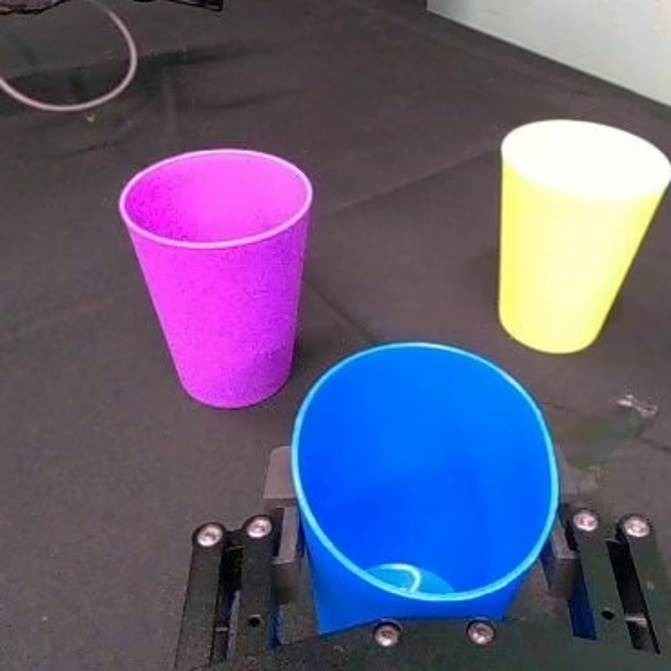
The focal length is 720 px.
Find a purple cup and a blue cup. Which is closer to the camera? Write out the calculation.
Purple cup: pixel (214, 218), depth ≈ 27.7 cm
Blue cup: pixel (421, 450), depth ≈ 18.5 cm
Compare the depths: 18.5 < 27.7
Closer to the camera: blue cup
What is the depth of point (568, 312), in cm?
28.5
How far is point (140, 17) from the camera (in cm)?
64.8
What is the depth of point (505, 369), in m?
0.293
